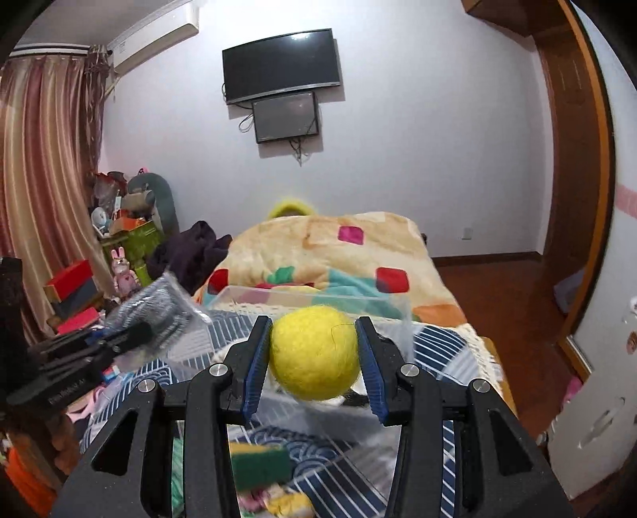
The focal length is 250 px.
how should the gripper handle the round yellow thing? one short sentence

Close both jaws gently around its middle so it doesn't get squashed or slip out.

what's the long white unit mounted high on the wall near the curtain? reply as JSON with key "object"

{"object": "air conditioner"}

How much greater is the camera distance to the spot at x=185, y=171 than to the spot at x=474, y=117 (cm)?

36.1 cm.

Find the distance between the green-and-yellow sponge at pixel x=261, y=462 and the camera. I need it in cm.

14.0 cm.

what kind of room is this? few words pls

a cluttered bedroom

Depth comparison between the yellow felt ball at pixel x=315, y=353 and the spot at x=343, y=415: which is farther?

The spot at x=343, y=415.

Measure how far the green-and-yellow sponge at pixel x=261, y=462 and the spot at x=343, y=415 are from each other. I need it in cm.

7.5 cm.

